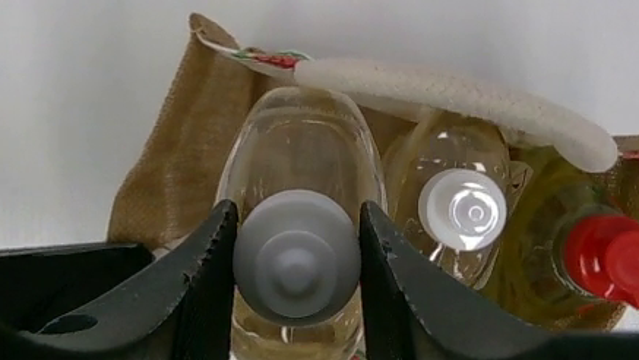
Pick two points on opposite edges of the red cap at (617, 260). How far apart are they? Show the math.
Physical size ≈ 2.8 cm
Edge pixels: (606, 297), (630, 219)
Size in the image = sqrt((630 - 606)^2 + (297 - 219)^2) = 82 px
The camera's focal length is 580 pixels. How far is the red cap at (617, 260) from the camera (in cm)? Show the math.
Depth = focal length * physical size / size in the image = 580 * 2.8 / 82 = 19.8 cm
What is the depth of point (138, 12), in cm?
40.8
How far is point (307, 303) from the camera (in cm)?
12.5
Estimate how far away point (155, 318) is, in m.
0.076
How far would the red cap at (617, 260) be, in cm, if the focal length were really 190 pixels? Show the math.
Depth = focal length * physical size / size in the image = 190 * 2.8 / 82 = 6.5 cm
